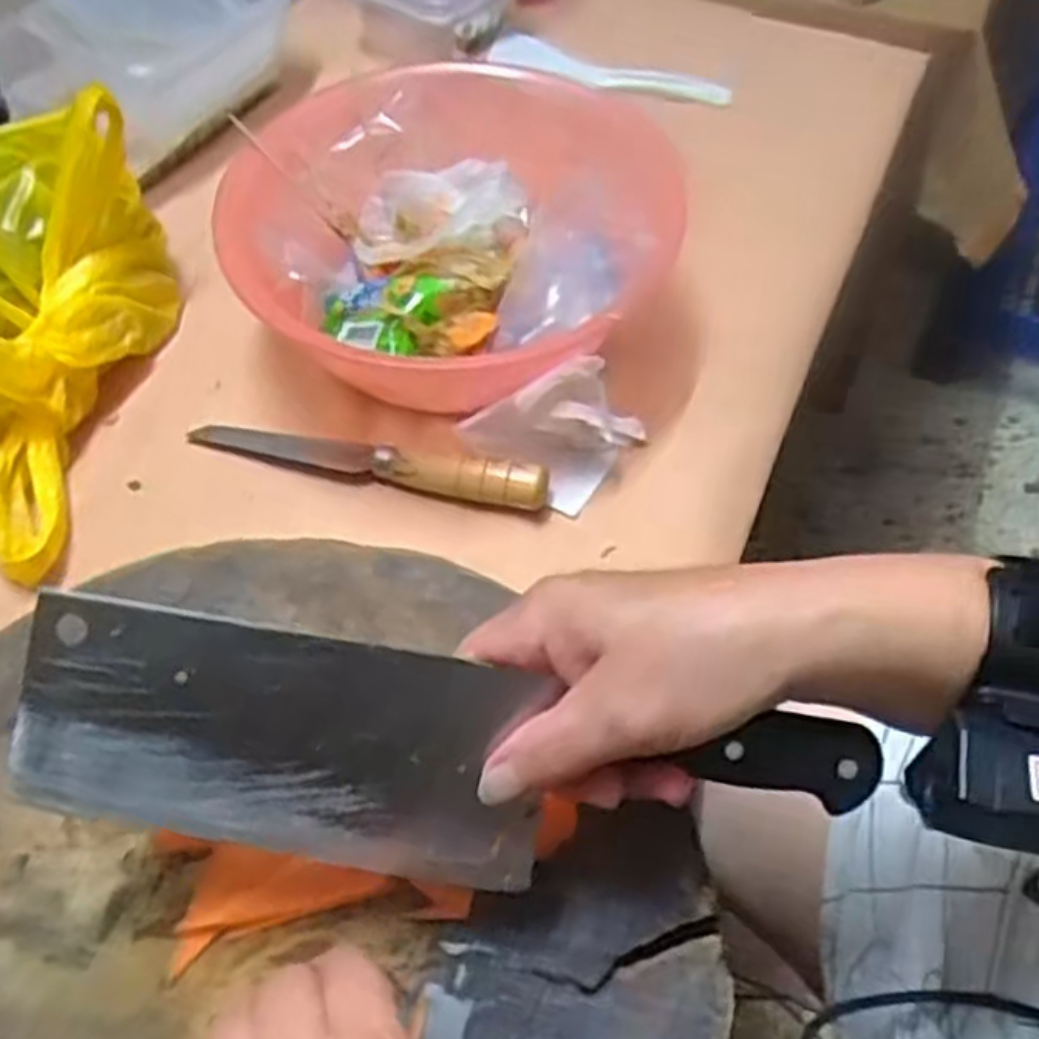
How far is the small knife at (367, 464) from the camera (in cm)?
55.6
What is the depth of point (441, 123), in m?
0.545
